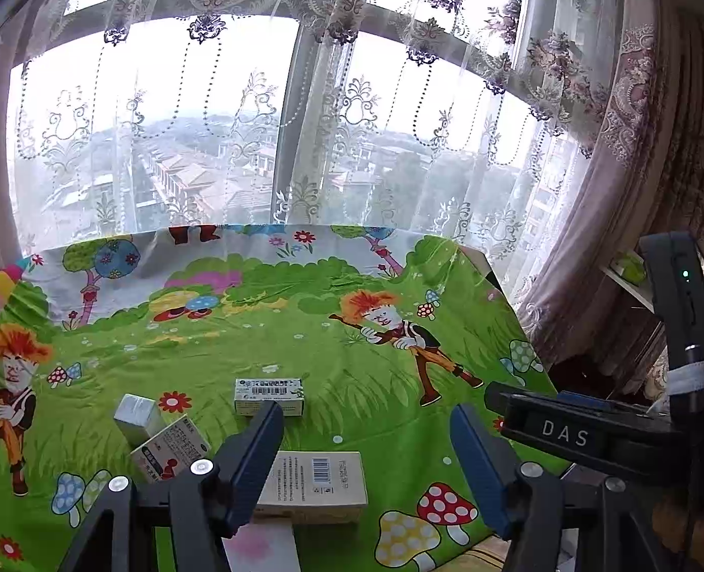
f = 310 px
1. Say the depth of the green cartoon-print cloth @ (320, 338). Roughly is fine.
437 mm
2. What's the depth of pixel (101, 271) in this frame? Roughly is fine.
451 mm
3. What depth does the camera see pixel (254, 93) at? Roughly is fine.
541 mm
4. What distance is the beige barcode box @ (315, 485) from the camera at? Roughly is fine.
202 mm
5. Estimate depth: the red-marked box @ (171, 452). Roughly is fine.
203 mm
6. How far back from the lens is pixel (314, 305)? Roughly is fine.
507 mm
